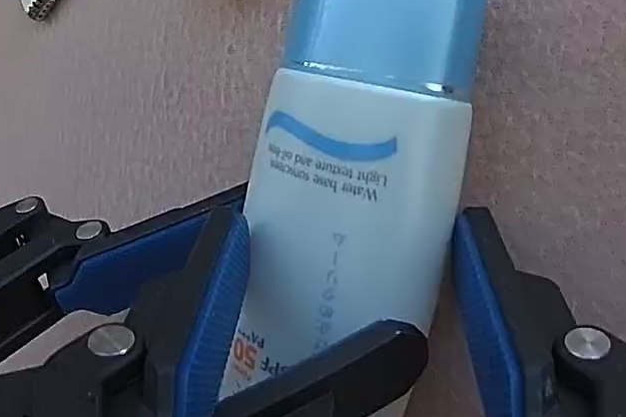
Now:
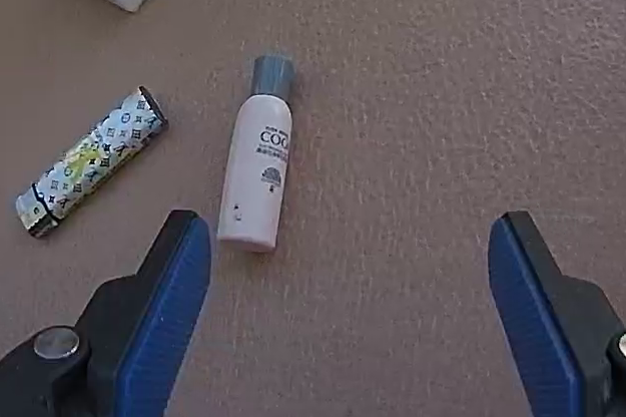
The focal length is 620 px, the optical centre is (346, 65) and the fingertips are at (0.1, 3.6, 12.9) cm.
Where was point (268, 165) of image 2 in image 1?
out of view
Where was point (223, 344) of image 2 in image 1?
[211, 100]
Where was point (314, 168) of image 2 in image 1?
out of view
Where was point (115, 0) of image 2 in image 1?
out of view
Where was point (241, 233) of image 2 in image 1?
out of view
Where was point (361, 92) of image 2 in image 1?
out of view
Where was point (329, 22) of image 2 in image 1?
out of view
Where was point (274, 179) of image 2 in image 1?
out of view
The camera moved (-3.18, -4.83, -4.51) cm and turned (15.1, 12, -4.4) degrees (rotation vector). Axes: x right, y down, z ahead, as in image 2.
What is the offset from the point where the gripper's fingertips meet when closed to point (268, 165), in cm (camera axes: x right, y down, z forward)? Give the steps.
In image 1: out of view, so can't triangulate
Depth ≈ 20.8 cm
Right of the camera = (x − centre x) × depth ÷ focal length = (268 − 346) × 20.8 ÷ 620 = -2.6 cm
Down from the camera = (y − centre y) × depth ÷ focal length = (165 − 65) × 20.8 ÷ 620 = 3.4 cm
Offset = (right, down, depth) − fingertips = (-2.6, 3.4, 20.8) − (0.1, 3.6, 12.9) = (-2.7, -0.2, 7.9) cm
Between the fingers? no
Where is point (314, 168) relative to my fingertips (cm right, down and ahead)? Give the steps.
In image 1: out of view, so can't triangulate
Depth ≈ 22.0 cm
Right of the camera = (x − centre x) × depth ÷ focal length = (314 − 346) × 22.0 ÷ 620 = -1.1 cm
Down from the camera = (y − centre y) × depth ÷ focal length = (168 − 65) × 22.0 ÷ 620 = 3.7 cm
Offset = (right, down, depth) − fingertips = (-1.1, 3.7, 22.0) − (0.1, 3.6, 12.9) = (-1.2, 0.1, 9.1) cm
Between the fingers? no
